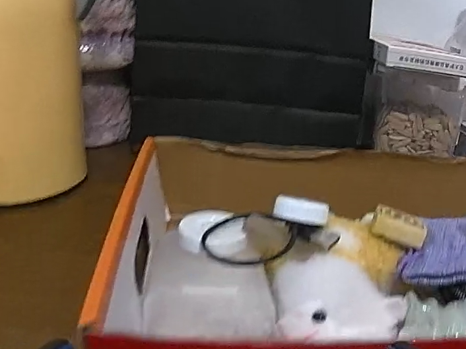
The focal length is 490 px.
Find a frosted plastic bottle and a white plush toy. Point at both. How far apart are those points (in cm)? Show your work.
Frosted plastic bottle: pixel (204, 295), depth: about 23.5 cm
White plush toy: pixel (330, 302), depth: about 23.0 cm
Gap across the image: about 6.0 cm
Depth gap = 23.5 - 23.0 = 0.5 cm
Straight-line distance = sqrt(gap across the image^2 + depth gap^2) = sqrt(6.0^2 + 0.5^2) = 6.0 cm
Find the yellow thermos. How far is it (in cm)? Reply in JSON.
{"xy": [10, 45], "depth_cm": 35.6}
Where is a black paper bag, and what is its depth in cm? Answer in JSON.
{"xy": [257, 5], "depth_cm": 47.1}
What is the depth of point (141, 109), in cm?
53.7
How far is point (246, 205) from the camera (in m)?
0.387
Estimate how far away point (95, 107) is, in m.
0.546
